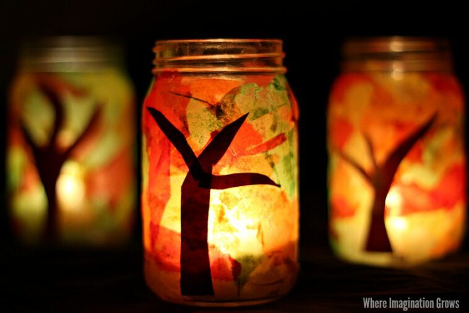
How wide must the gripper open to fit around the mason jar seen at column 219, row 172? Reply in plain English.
The real-world width of the mason jar seen at column 219, row 172 is close to 9.9 cm.

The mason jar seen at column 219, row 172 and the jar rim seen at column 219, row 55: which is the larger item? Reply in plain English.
Out of the mason jar seen at column 219, row 172 and the jar rim seen at column 219, row 55, the one that is bigger in person is the mason jar.

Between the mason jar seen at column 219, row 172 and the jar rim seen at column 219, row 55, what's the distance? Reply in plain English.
Between the mason jar seen at column 219, row 172 and the jar rim seen at column 219, row 55, the distance is 7.5 cm.

